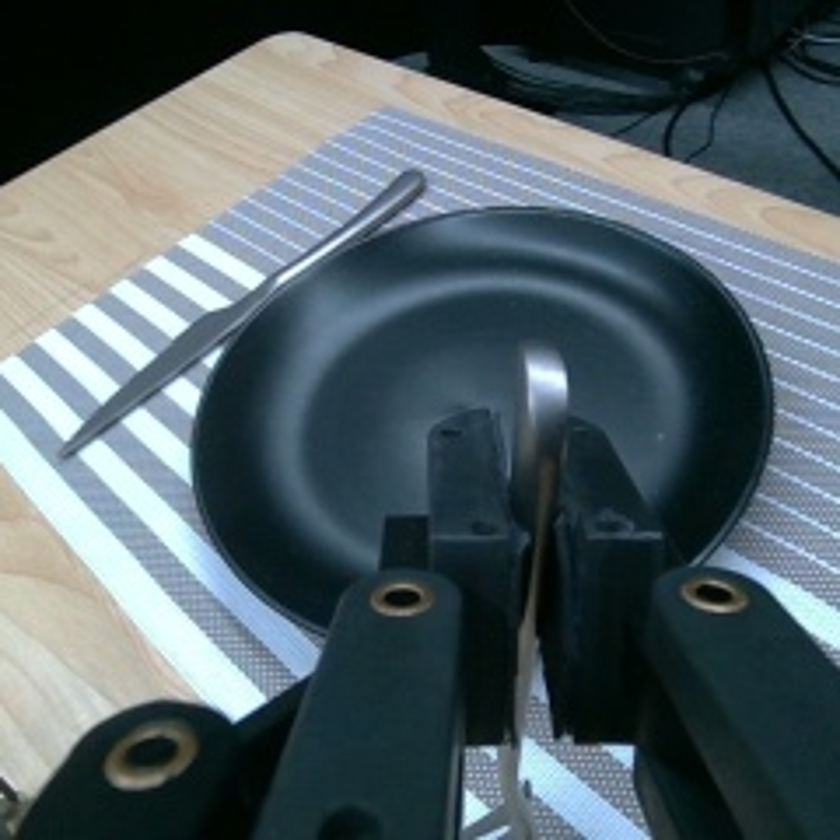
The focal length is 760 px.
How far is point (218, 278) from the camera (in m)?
0.39
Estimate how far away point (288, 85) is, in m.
0.51
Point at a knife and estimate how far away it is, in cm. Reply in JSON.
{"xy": [204, 330], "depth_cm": 36.1}
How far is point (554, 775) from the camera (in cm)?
21.8
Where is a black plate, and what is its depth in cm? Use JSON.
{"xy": [379, 351], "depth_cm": 32.3}
